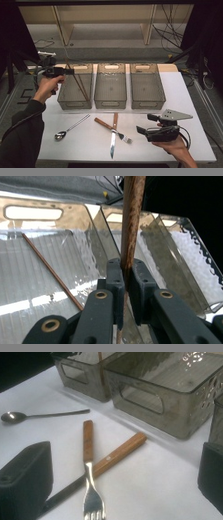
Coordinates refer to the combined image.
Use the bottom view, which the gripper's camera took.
- the fork near (92, 483) depth from viewpoint: 10 inches
- distance from camera to the spot at pixel (5, 360): 40 inches
- the wooden-handled knife near (110, 460) z-depth: 10 inches
- more remote of the spot at pixel (196, 517) and the spot at pixel (54, 359): the spot at pixel (54, 359)
- proximity winner the spot at pixel (165, 373) vs the spot at pixel (120, 496): the spot at pixel (120, 496)
- camera depth of the spot at pixel (55, 361): 17 inches
- the spot at pixel (194, 515) depth (from camera): 8 inches
